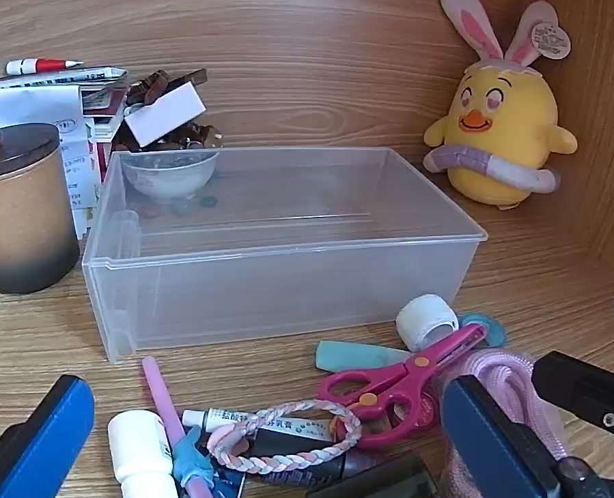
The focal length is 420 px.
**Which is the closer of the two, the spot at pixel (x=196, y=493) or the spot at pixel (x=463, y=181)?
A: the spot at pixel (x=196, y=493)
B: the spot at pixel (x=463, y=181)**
A

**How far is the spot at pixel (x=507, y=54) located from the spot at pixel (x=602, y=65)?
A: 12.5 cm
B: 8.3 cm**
A

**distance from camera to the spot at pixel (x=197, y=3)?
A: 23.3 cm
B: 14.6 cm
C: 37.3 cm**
C

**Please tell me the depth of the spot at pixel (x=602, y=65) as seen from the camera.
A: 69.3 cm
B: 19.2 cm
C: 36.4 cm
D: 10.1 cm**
C

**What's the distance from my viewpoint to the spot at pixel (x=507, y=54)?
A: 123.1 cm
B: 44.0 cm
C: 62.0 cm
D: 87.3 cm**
B

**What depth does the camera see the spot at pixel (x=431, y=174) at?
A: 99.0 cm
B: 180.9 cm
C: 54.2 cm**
C

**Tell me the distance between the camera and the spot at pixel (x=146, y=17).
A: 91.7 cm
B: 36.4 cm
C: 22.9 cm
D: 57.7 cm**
B

